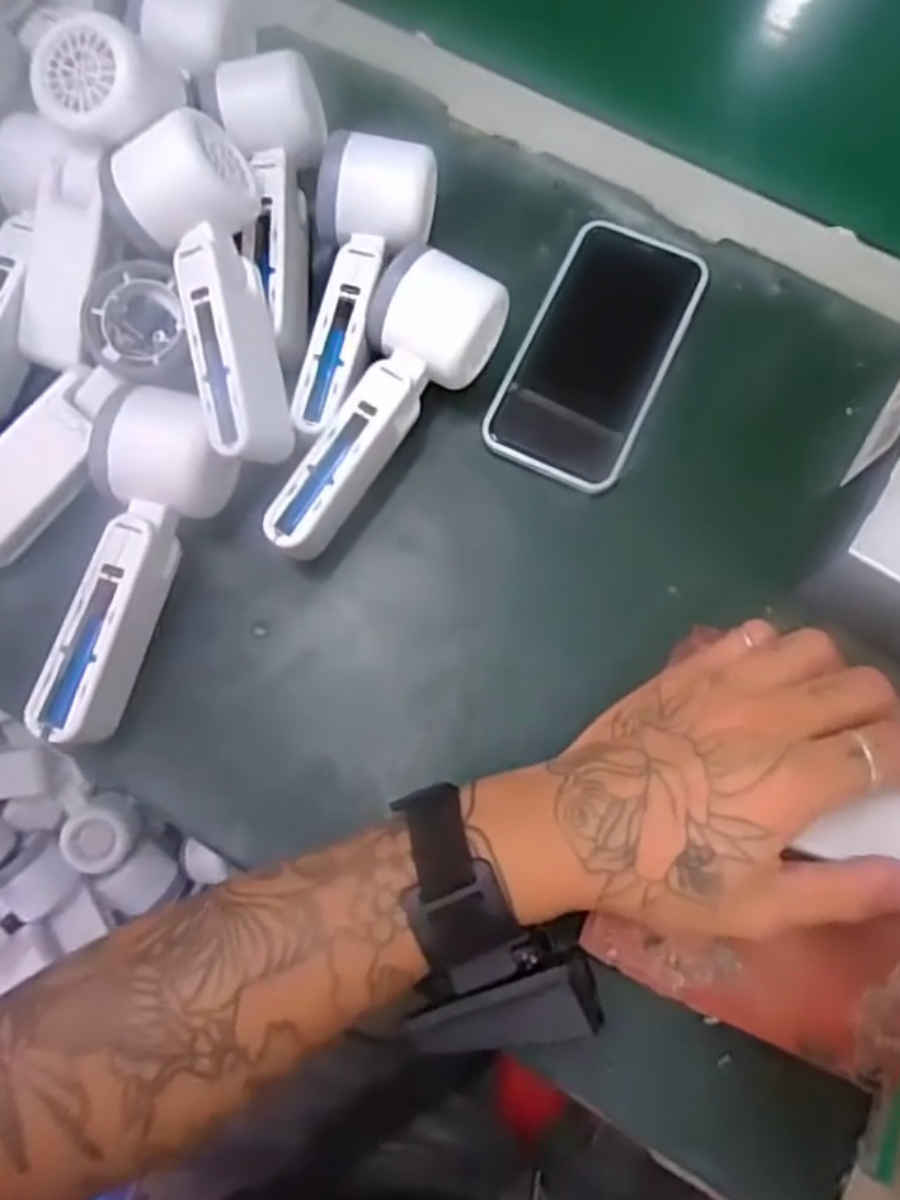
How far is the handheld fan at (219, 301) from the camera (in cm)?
39.9
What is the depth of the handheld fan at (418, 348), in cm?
41.5
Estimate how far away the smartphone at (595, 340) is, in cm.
44.6
